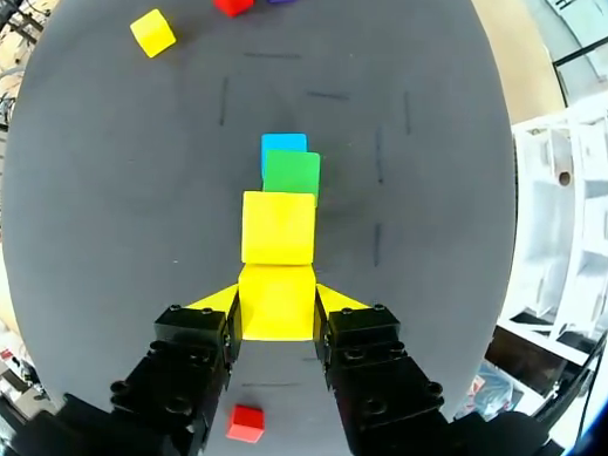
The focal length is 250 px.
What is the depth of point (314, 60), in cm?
19.3
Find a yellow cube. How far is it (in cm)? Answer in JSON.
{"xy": [155, 36], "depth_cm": 16.1}
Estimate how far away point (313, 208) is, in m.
0.101
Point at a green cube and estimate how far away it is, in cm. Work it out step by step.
Location: (293, 171)
Endpoints: (265, 171), (319, 176)
Span in the image = sqrt((319 - 265)^2 + (176 - 171)^2) = 54 px
True span: about 2.9 cm
Distance = focal length * true span / span in the image = 250 * 2.9 / 54 = 13.4 cm
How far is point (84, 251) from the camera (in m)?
0.175
